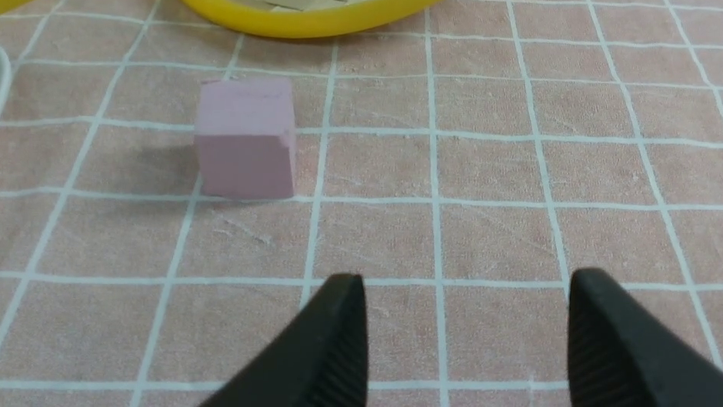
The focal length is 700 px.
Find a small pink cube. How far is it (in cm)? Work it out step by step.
Location: (247, 123)
Opposite edges: (245, 79), (245, 199)
Apparent size = 199 - 79 = 120 px
True size ≈ 4.8 cm
Depth = focal length × true size / apparent size = 700 × 4.8 / 120 = 28.0 cm
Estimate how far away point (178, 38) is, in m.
0.358
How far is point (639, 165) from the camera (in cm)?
31.1
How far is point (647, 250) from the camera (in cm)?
27.6
